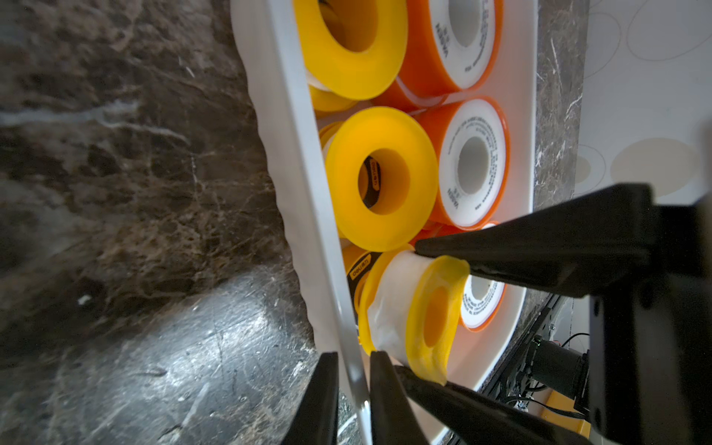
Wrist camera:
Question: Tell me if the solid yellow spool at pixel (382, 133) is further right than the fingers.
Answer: yes

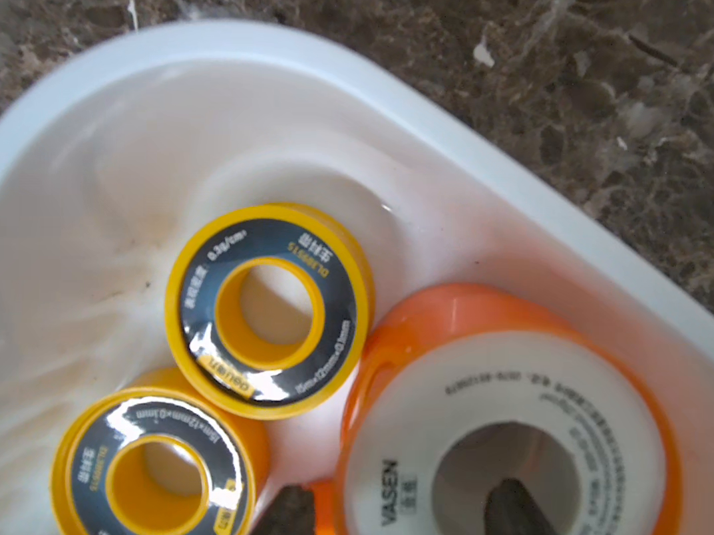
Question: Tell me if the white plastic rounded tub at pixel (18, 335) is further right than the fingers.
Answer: no

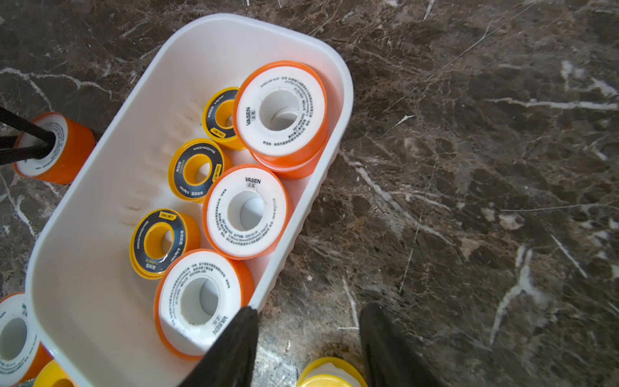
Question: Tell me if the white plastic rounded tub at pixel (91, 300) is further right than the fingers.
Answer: no

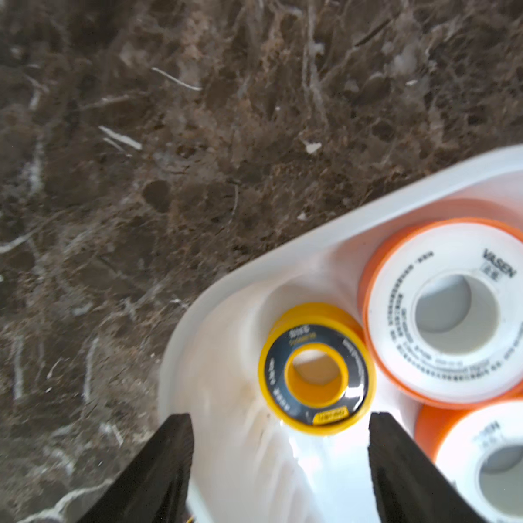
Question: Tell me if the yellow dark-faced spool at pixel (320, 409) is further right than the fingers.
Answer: yes

